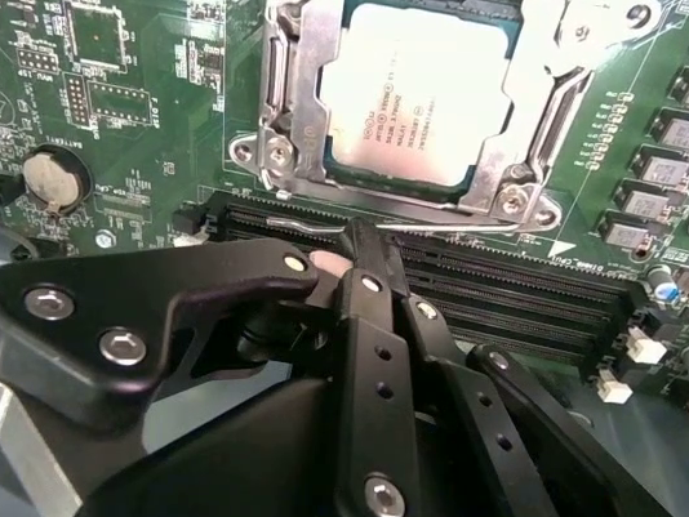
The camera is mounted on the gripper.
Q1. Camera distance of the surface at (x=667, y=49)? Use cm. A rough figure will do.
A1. 13

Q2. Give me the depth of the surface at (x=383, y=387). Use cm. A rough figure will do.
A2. 8

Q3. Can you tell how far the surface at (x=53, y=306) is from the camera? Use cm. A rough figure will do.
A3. 7

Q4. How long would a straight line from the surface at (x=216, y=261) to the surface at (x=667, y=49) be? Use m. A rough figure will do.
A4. 0.12

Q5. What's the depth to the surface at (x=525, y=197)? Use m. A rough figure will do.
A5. 0.15

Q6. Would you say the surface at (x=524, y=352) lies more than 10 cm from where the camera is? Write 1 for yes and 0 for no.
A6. 1

